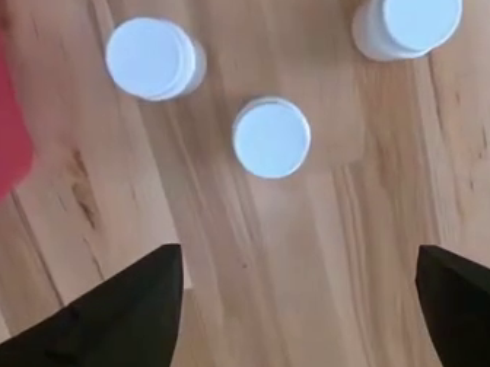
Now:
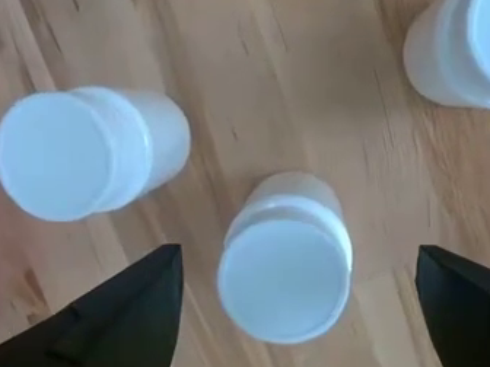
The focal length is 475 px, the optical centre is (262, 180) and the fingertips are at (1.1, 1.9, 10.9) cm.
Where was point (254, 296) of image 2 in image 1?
[256, 146]
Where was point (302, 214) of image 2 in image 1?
[287, 106]
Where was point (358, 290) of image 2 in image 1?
[308, 178]
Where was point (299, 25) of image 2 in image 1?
out of view
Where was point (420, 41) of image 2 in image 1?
[361, 16]
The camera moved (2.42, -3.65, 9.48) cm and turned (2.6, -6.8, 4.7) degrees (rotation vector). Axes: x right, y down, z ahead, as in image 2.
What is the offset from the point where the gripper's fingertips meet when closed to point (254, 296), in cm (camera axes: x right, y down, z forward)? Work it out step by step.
Match in image 1: (256, 146)
Lens distortion: small
Corrected for the turn = (256, 146) rotated by (-2.6, 6.8, -4.7) degrees = (311, 166)
Disparity in y = 166 - 296 = -130 px
Pixels from centre = 166 - 180 = -14 px
Depth = (focal length × move down - pixels from centre × move ahead) / disparity = (475 × (-3.65) - (-14) × 9.48) / (-130) = (-1733.75 - (-132.72)) / (-130) = -1601.03 / (-130) = 12.3 cm
Right of the camera = (x - centre x) × depth / focal length = (254 - 262) × 12.3 / 475 = -0.2 cm
Down from the camera = (y - centre y) × depth / focal length = (296 - 180) × 12.3 / 475 = 3.0 cm
From the fingertips = (right, down, depth) - fingertips = (-0.2, 3.0, 12.3) - (1.1, 1.9, 10.9) = (-1.3, 1.1, 1.4) cm
Between the fingers? maybe
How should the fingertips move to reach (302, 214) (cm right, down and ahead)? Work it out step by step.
Match in image 1: (287, 106)
Lens distortion: small
Corrected for the turn = (287, 106) rotated by (-2.6, 6.8, -4.7) degrees = (338, 123)
Disparity in y = 123 - 214 = -91 px
Pixels from centre = 123 - 180 = -57 px
Depth = (focal length × move down - pixels from centre × move ahead) / disparity = (475 × (-3.65) - (-57) × 9.48) / (-91) = (-1733.75 - (-540.36)) / (-91) = -1193.39 / (-91) = 13.1 cm
Right of the camera = (x - centre x) × depth / focal length = (302 - 262) × 13.1 / 475 = 1.1 cm
Down from the camera = (y - centre y) × depth / focal length = (214 - 180) × 13.1 / 475 = 0.9 cm
From the fingertips = (right, down, depth) - fingertips = (1.1, 0.9, 13.1) - (1.1, 1.9, 10.9) = (0.0, -1.0, 2.2) cm
Between the fingers? no
